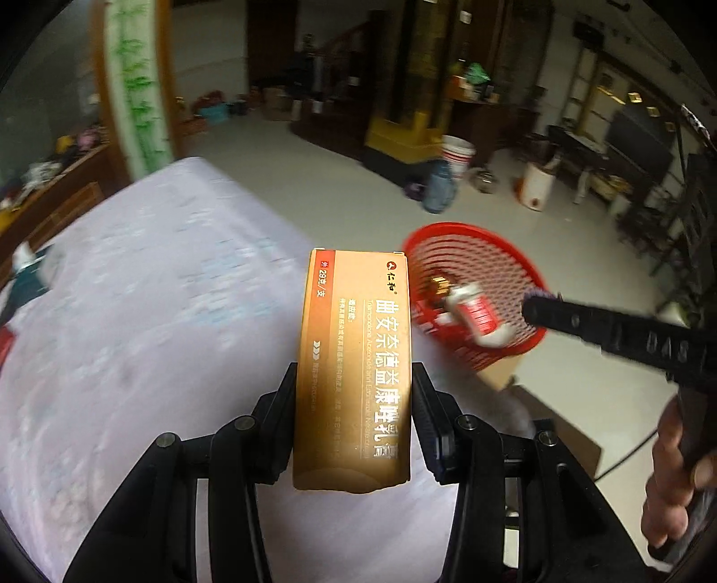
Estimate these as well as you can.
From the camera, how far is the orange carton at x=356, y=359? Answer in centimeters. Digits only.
10.7
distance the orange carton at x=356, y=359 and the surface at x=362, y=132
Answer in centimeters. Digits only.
263.7
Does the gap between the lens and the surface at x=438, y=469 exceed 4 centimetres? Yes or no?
yes
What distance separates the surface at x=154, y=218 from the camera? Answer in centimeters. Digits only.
39.6
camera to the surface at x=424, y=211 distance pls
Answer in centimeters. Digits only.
179.8
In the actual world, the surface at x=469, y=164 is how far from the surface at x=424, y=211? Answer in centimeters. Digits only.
100.2
